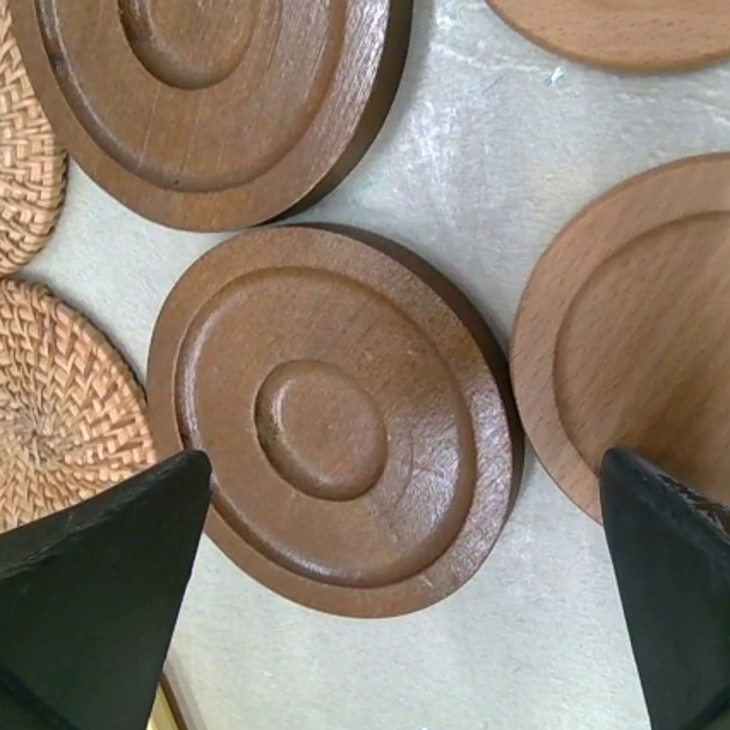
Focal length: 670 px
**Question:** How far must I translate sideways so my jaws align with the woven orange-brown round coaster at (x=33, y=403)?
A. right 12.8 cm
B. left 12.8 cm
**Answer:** B

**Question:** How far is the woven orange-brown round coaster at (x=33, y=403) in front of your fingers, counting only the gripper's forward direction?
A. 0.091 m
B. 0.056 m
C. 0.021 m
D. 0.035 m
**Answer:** B

